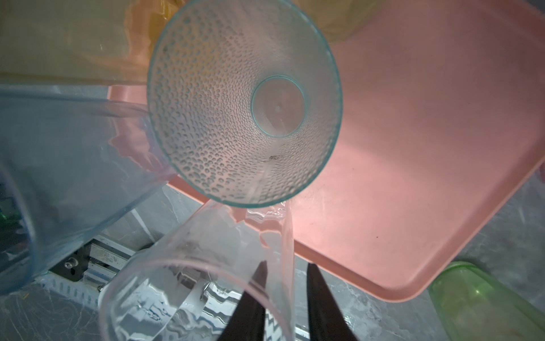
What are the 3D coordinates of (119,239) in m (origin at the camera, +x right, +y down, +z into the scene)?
(-0.210, 0.089, 0.249)

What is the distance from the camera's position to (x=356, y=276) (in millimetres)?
225

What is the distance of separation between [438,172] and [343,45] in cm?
14.4

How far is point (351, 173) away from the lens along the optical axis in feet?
0.634

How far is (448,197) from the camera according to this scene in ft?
0.625

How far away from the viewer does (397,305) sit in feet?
0.766

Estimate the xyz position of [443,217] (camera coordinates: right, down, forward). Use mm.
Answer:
(167, 49, 196)

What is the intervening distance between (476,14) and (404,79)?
0.064m

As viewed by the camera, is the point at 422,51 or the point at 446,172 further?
the point at 446,172

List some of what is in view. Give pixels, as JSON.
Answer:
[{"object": "teal dimpled glass", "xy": [245, 103]}]

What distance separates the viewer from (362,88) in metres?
0.172

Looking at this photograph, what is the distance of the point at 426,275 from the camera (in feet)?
0.697

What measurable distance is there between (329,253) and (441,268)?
118 millimetres

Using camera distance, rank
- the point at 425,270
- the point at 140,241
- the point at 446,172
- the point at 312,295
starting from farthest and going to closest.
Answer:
the point at 140,241 → the point at 425,270 → the point at 446,172 → the point at 312,295

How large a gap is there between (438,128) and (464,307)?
0.516ft

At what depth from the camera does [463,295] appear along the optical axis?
18.4cm

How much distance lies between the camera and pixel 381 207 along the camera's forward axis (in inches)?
7.88

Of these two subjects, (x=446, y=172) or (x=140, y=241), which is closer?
(x=446, y=172)
